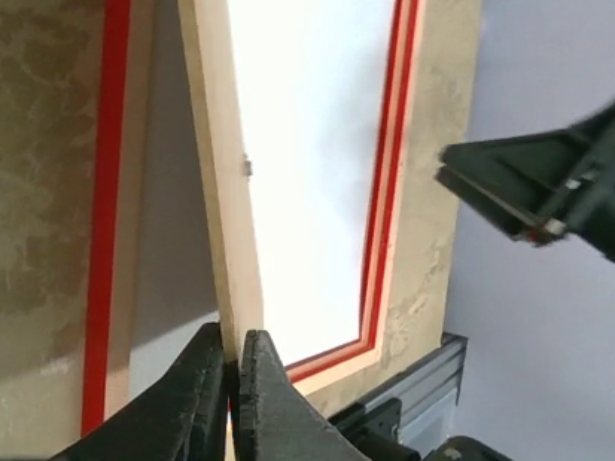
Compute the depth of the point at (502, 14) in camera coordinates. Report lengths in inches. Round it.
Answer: approx. 32 inches
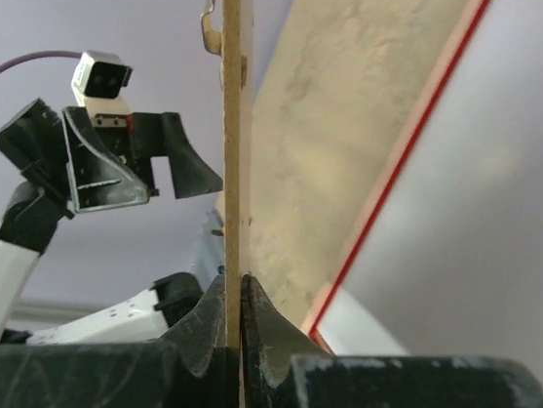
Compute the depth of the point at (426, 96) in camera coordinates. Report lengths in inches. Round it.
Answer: approx. 18 inches
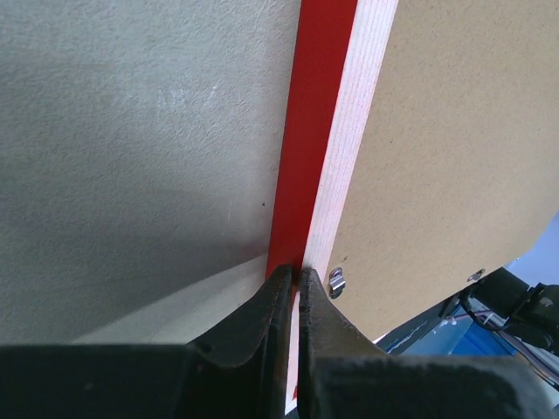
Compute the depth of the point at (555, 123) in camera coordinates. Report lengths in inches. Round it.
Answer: approx. 9 inches
